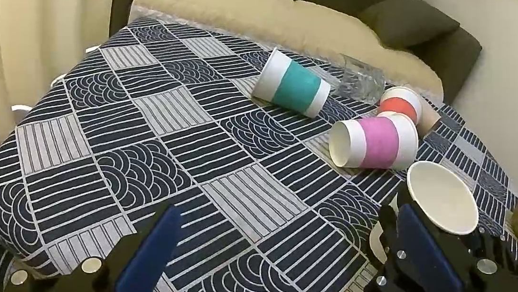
<question>If the pink-banded cup at (372,143) and the teal-banded cup at (292,89) exchange spots in this image, where does the pink-banded cup at (372,143) sit relative to the teal-banded cup at (292,89), left or right?
A: left
B: right</question>
<answer>A: left</answer>
<question>Which side of the red-banded cup at (401,103), left or right as the camera sees it, would you poke so that it slides closer to the teal-banded cup at (292,89)?
A: left
B: right</question>
<answer>B: right</answer>
<question>For the red-banded cup at (401,103) to be kept by the crop, which half of the frame should be trimmed off, left or right?
A: left
B: right</question>
<answer>A: left</answer>
